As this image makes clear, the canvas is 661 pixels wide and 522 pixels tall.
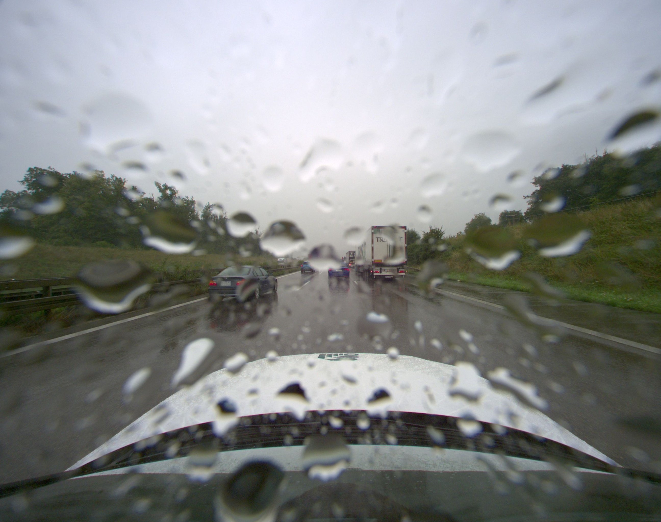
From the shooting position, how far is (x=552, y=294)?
1030cm

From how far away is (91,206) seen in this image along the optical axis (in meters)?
50.6

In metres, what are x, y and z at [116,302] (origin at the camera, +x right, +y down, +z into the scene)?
(-7.30, 1.42, 8.25)

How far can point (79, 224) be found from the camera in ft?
168

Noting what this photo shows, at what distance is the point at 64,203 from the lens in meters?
52.1

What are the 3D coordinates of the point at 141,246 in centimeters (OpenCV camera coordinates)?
(-4758, -317, 6074)

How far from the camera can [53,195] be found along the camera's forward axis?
53728 millimetres

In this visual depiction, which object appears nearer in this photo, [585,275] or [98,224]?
[585,275]

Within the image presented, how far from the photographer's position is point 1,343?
495 cm

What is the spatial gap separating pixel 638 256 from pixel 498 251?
34.0 ft

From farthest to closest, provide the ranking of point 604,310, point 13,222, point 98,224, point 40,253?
point 13,222
point 98,224
point 40,253
point 604,310

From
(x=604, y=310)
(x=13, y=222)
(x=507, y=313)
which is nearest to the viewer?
(x=507, y=313)

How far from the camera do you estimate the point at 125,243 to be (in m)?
55.0

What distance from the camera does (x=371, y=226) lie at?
18.1 metres

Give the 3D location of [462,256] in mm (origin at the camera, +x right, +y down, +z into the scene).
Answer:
(13514, -316, 26164)

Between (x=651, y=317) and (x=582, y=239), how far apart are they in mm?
10509

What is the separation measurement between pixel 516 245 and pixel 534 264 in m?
4.02

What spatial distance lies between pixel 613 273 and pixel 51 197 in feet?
307

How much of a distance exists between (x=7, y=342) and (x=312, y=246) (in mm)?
71127

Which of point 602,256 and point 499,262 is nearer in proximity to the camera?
point 602,256

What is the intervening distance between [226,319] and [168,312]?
1754mm

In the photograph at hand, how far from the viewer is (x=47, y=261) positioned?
2990 centimetres
